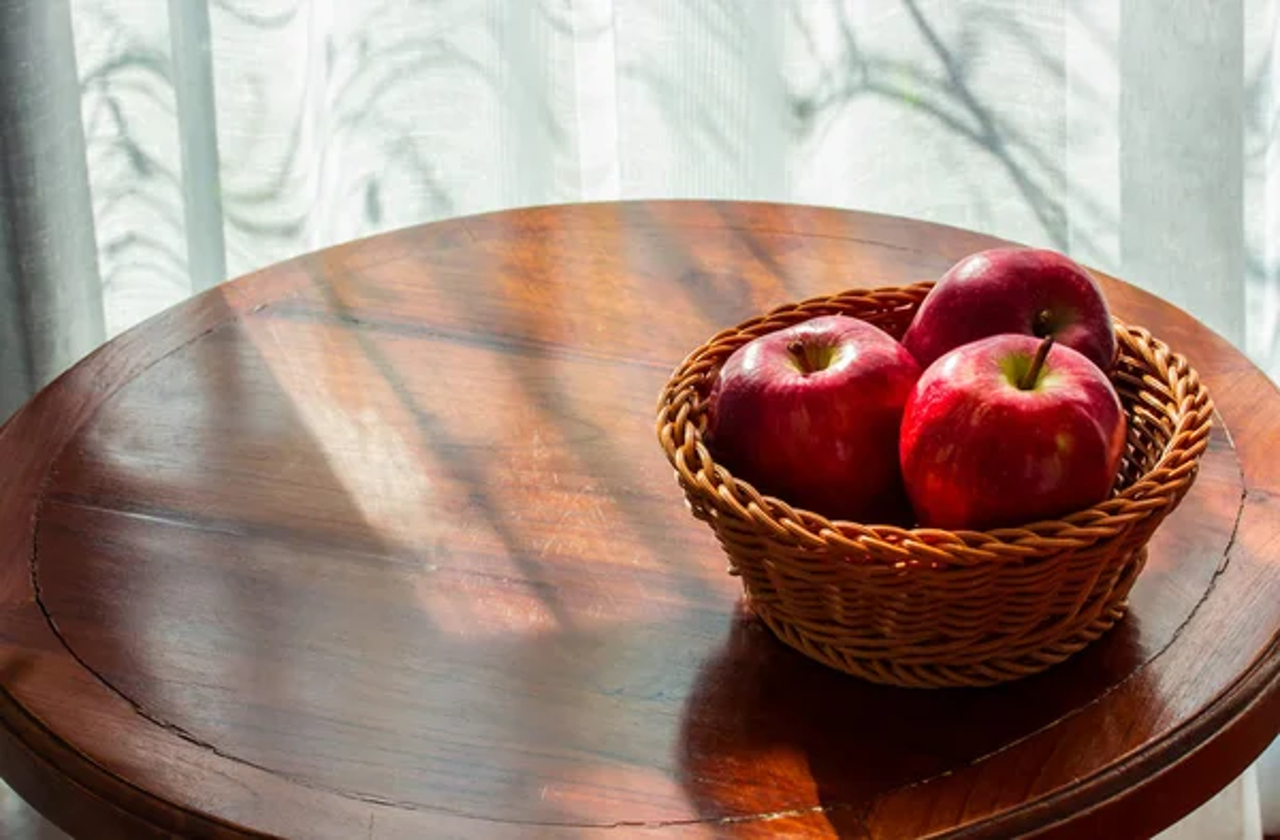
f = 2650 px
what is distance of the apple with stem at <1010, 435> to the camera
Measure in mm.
909 mm

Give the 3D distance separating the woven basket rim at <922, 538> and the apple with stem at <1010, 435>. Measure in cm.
5.1 cm

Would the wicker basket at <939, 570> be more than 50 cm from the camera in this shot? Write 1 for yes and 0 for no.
1

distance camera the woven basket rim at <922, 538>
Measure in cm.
89.0 cm

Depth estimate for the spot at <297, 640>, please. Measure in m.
0.982 m

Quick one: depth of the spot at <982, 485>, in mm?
912 mm

